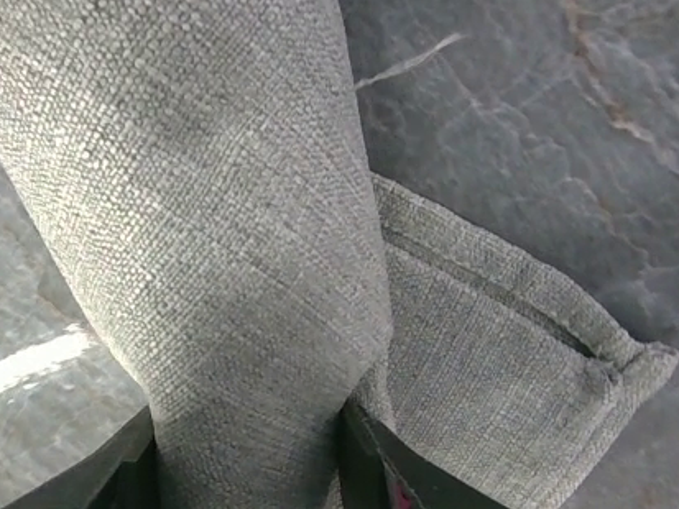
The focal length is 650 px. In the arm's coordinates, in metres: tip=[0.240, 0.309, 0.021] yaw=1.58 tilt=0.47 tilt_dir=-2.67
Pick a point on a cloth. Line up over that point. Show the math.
Cloth: at (170, 107)
Going straight down, the gripper lands at: (255, 419)
Offset right in the image ≈ -0.006 m
Offset up in the image ≈ 0.071 m
Image right, in the arm's axes = (cos(yaw), sin(yaw)) = (cos(1.58), sin(1.58)) = (-0.009, 1.000)
Image up, in the arm's axes = (-sin(yaw), cos(yaw)) = (-1.000, -0.009)
Move = offset right × image right + offset up × image up = -0.006 × (-0.009, 1.000) + 0.071 × (-1.000, -0.009) = (-0.071, -0.007) m
New position = tip + move = (0.240, 0.309) + (-0.071, -0.007) = (0.169, 0.302) m
Distance to move = √((-0.071)² + (-0.007)²) = 0.071 m
Lined up before moving (within 0.02 m)? 0.071 ≥ 0.02, so no
